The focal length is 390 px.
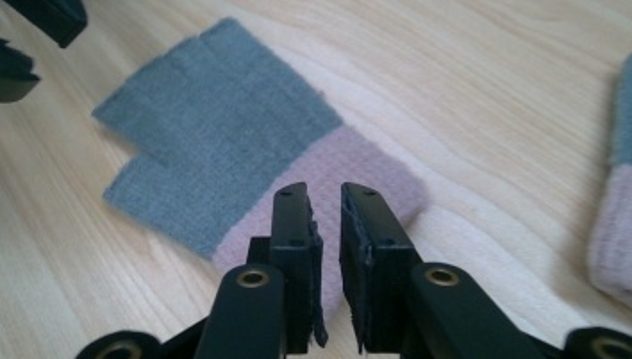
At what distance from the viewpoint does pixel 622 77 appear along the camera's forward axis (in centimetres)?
18.5

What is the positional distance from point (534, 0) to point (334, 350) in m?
0.210

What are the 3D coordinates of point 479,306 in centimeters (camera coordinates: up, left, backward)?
(-2.0, -2.6, -6.3)

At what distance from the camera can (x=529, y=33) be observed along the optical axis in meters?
0.210

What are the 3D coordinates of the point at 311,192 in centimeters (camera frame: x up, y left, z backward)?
(-0.5, 0.2, -15.9)

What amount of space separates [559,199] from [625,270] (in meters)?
0.038

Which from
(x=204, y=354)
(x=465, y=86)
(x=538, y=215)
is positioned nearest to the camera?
(x=204, y=354)

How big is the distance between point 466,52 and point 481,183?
74 mm

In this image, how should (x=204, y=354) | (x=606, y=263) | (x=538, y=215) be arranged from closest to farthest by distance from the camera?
(x=204, y=354) → (x=606, y=263) → (x=538, y=215)

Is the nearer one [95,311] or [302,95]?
[95,311]

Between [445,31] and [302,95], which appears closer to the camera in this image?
[302,95]

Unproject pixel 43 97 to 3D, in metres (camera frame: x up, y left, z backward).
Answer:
(0.046, 0.152, -0.207)

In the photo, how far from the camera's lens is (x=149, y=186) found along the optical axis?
172mm

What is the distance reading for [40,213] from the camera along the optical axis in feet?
0.581

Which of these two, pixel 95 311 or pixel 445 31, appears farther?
pixel 445 31

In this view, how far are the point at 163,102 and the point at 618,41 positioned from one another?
0.231m

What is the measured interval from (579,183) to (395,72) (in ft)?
0.318

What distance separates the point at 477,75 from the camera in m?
0.200

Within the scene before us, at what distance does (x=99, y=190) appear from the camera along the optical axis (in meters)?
0.181

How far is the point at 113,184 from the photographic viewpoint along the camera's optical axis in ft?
0.567

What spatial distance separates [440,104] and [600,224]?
0.271 ft

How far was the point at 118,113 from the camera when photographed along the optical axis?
7.47 inches

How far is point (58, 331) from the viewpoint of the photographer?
0.154 metres
